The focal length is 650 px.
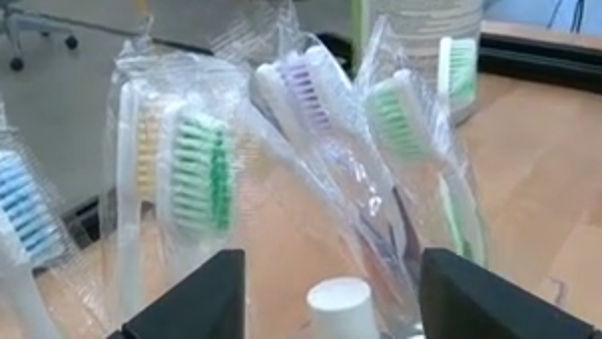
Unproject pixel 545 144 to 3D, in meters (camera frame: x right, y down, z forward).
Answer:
(0.194, -0.020, 0.525)

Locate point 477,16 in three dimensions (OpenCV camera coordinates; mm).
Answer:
(143, -125, 531)

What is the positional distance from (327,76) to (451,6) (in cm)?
35.0

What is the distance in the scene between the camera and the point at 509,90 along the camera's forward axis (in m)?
0.63

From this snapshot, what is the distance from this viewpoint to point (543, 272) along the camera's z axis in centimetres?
38.4

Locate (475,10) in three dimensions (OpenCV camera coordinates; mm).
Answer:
(139, -127, 523)

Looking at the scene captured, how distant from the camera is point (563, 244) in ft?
1.34

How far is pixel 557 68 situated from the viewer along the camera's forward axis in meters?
0.63

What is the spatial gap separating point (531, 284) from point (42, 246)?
305mm

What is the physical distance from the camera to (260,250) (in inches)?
16.20

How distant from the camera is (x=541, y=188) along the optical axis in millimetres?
466

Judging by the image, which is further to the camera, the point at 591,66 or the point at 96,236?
the point at 591,66

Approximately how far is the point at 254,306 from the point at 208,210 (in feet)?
0.79

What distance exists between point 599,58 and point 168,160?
24.02 inches

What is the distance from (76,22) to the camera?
400.5 cm

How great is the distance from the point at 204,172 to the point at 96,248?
12.27 inches

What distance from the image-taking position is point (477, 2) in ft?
1.71

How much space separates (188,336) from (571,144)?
0.51m

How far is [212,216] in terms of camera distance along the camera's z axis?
135 millimetres
